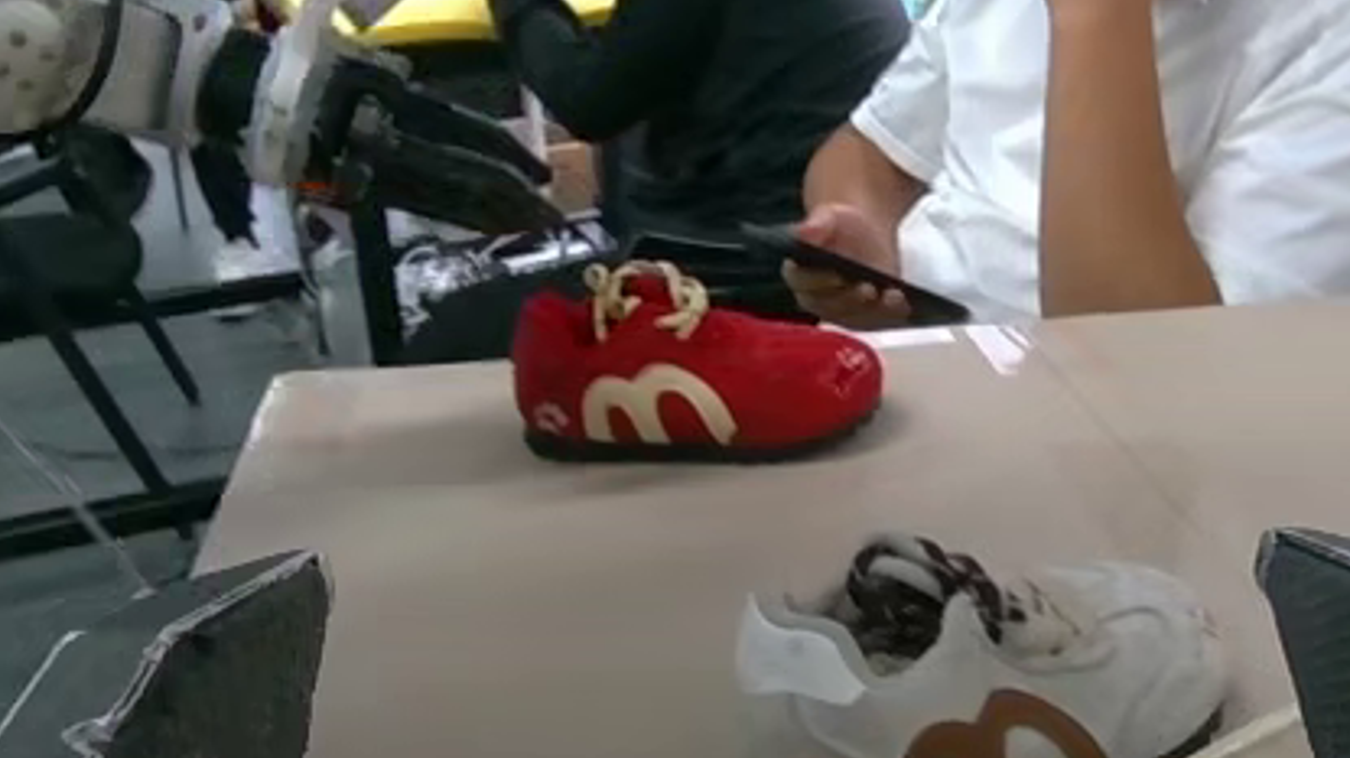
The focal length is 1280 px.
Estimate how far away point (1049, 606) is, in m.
0.35
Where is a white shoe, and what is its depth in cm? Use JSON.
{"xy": [967, 701], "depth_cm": 31.6}
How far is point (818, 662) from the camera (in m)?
0.32
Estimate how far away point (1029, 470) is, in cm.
51.0
